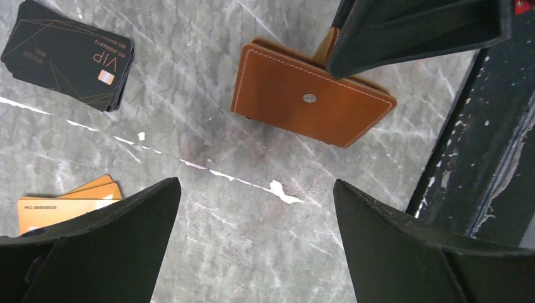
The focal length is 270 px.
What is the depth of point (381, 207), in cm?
10.3
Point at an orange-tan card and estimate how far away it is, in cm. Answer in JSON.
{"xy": [41, 211], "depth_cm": 23.0}
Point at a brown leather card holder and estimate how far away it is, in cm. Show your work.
Location: (290, 96)
Endpoints: (241, 58), (393, 107)
Apparent size = √((393 - 241)² + (107 - 58)²) = 160 px
Physical size ≈ 10.5 cm
Distance from the camera = focal length × physical size / apparent size = 270 × 10.5 / 160 = 17.7 cm
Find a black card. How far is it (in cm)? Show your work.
Location: (65, 56)
Endpoints: (55, 90), (81, 23)
Apparent size = √((81 - 55)² + (90 - 23)²) = 72 px
Physical size ≈ 5.8 cm
Distance from the camera = focal length × physical size / apparent size = 270 × 5.8 / 72 = 21.8 cm
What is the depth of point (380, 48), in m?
0.138
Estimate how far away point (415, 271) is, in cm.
6.8
